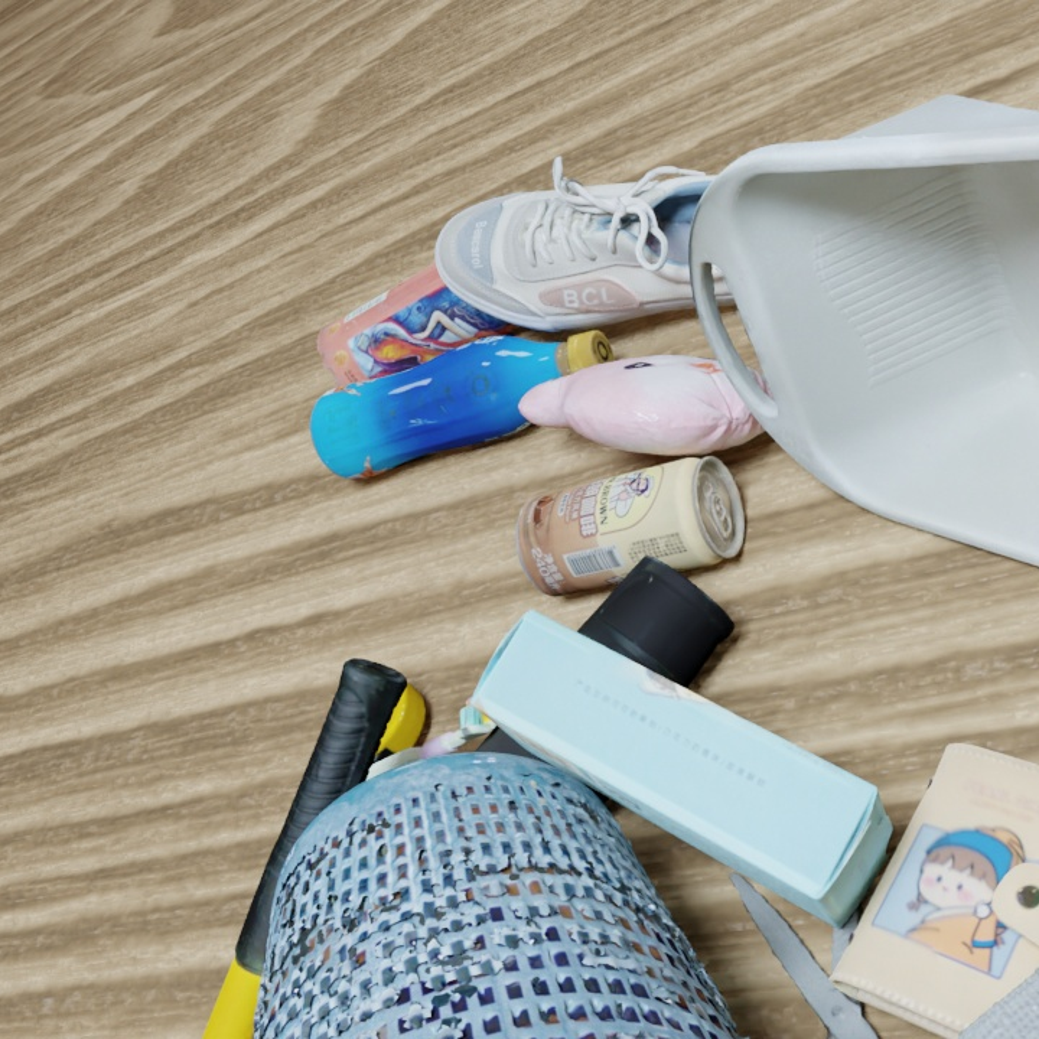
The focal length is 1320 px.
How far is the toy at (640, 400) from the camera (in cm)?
74.8
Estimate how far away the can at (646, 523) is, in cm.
72.0
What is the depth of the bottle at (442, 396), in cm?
86.5
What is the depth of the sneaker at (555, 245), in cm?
79.7
